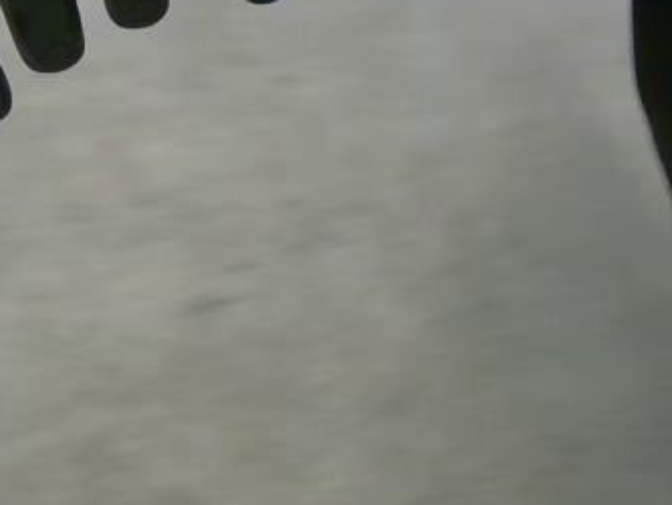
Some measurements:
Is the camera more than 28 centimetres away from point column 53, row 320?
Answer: yep
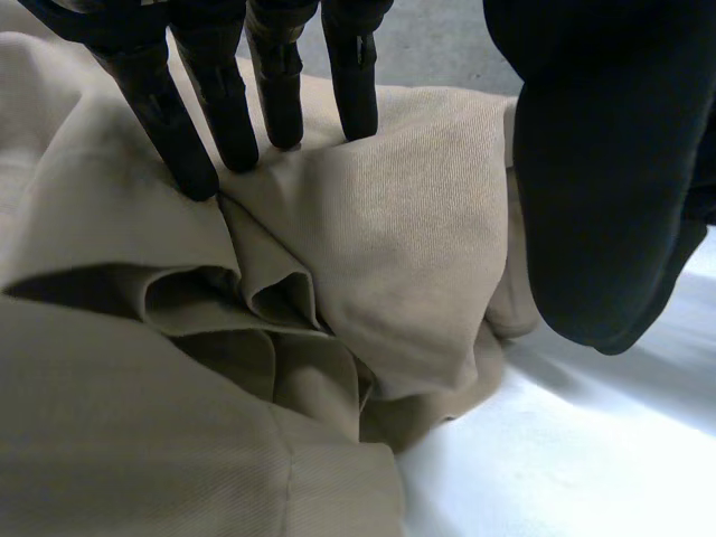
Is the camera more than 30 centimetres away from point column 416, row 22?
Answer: yep
